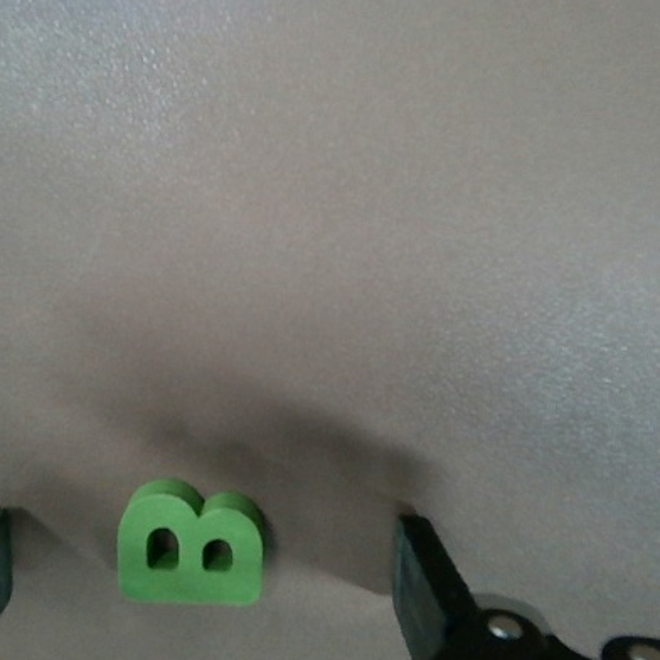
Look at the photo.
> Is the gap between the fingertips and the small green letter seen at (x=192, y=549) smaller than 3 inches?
Yes.
